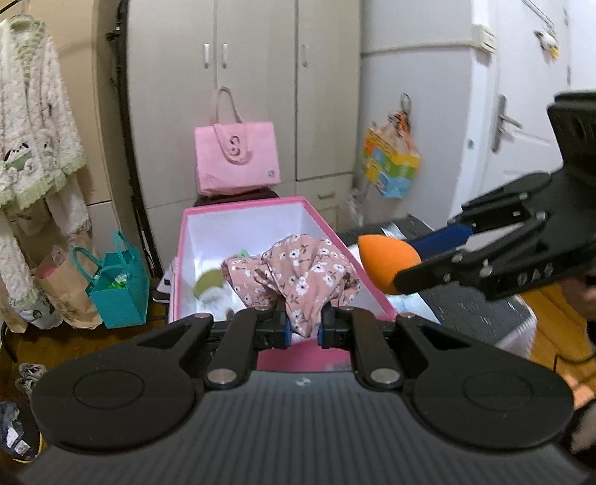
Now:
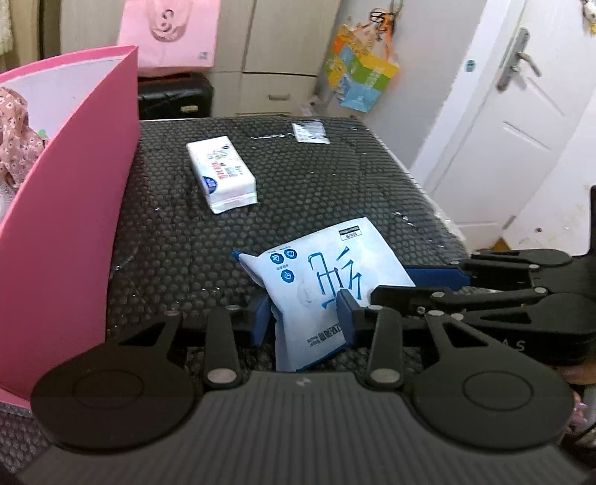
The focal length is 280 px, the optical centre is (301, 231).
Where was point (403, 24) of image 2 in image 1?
[415, 120]
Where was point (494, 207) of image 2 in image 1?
hidden
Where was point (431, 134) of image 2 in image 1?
[454, 204]
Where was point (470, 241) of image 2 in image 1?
hidden
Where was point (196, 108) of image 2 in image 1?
hidden
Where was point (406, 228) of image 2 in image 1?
hidden
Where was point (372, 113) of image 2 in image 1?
[407, 199]
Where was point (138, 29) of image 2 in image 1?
[213, 154]
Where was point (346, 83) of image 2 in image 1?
[384, 179]
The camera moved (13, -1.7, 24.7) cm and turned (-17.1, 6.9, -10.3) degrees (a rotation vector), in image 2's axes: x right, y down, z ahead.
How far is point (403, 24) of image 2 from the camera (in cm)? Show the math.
In image 1: (415, 120)
Lens distortion: too large to triangulate
Depth ≈ 62.4 cm
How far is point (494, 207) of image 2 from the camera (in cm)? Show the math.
In image 1: hidden, so can't triangulate
Depth ≈ 103.2 cm
